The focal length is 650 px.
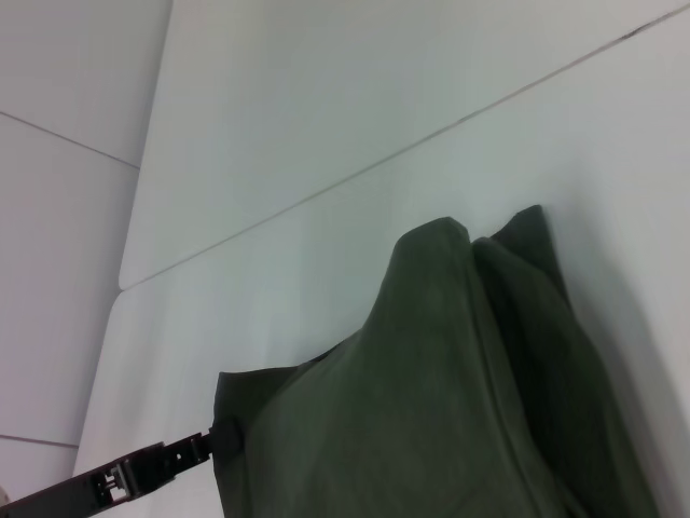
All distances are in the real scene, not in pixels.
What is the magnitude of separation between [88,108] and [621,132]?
82.1 cm

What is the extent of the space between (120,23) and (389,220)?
0.749 m

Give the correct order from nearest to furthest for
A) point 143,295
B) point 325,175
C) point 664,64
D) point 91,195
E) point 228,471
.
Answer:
1. point 664,64
2. point 228,471
3. point 325,175
4. point 143,295
5. point 91,195

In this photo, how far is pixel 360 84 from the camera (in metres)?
0.545

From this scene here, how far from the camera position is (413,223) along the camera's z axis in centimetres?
44.1

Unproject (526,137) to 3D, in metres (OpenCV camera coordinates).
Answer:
(0.102, -0.073, 0.385)

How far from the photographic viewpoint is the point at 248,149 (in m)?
0.684

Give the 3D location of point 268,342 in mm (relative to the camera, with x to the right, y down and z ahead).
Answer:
(-69, 67, 541)

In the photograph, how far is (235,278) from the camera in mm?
625

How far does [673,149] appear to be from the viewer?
12.22 inches

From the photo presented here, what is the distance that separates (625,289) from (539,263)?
0.156 feet

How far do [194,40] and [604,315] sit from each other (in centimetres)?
78.2

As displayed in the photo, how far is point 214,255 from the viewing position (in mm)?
678

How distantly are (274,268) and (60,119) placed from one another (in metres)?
0.531

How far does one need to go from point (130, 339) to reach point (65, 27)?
0.484 metres

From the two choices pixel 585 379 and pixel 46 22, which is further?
pixel 46 22

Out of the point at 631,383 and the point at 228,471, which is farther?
the point at 228,471

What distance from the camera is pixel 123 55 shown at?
1.006 meters

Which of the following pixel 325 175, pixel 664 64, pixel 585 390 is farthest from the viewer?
pixel 325 175

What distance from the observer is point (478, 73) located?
43.5 centimetres

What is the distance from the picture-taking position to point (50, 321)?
85.9cm

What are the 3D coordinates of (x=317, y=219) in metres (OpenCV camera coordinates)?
(-0.028, -0.035, 0.537)

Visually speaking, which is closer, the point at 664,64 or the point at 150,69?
the point at 664,64
